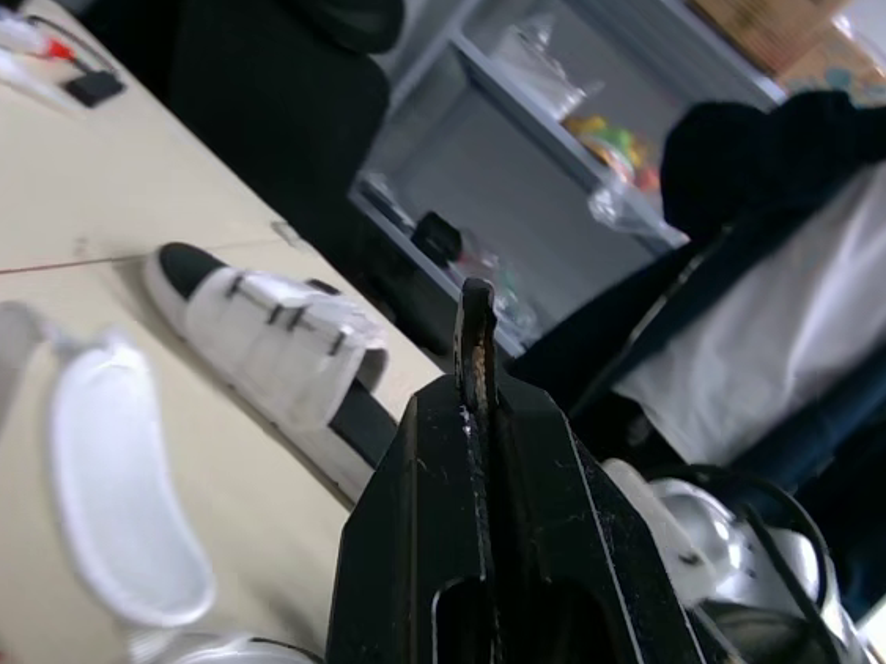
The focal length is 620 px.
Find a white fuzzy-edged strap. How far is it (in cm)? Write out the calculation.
Location: (290, 342)
Endpoints: (216, 270), (346, 391)
Size in pixels = √((346 − 216)² + (391 − 270)²) = 178 px
Actual size ≈ 10.4 cm
Distance = focal length × actual size / size in pixels = 620 × 10.4 / 178 = 36.2 cm
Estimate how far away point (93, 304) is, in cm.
33.7
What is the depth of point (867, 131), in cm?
85.7
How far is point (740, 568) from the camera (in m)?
0.23
